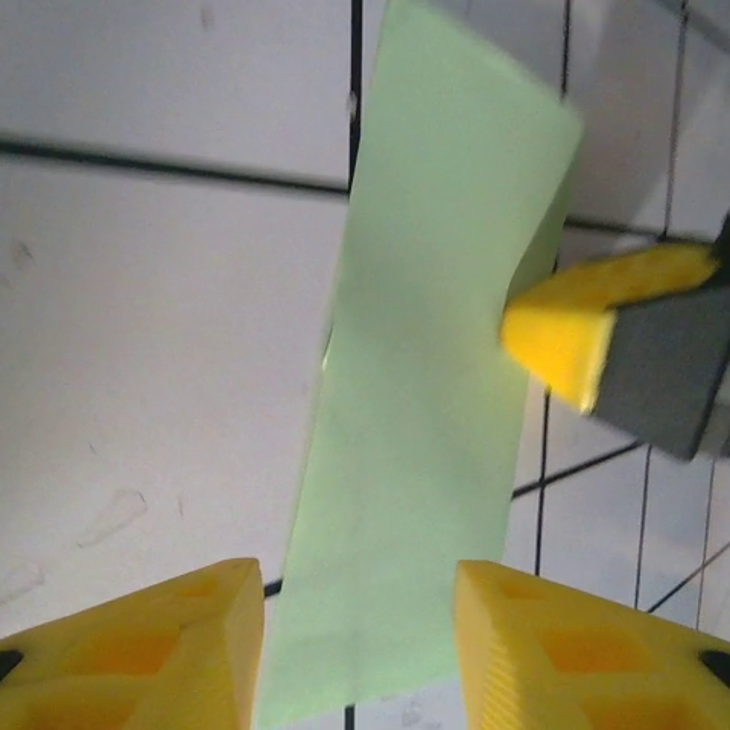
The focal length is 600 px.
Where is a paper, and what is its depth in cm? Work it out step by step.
Pixel: (426, 380)
Endpoints: (366, 699), (486, 43)
Apparent size = sqrt((486 - 366)^2 + (699 - 43)^2) = 667 px
Real size ≈ 20.3 cm
Distance = focal length * real size / apparent size = 600 * 20.3 / 667 = 18.3 cm
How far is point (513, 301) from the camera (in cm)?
20.1
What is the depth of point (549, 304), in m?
0.188
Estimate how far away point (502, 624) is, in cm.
7.0
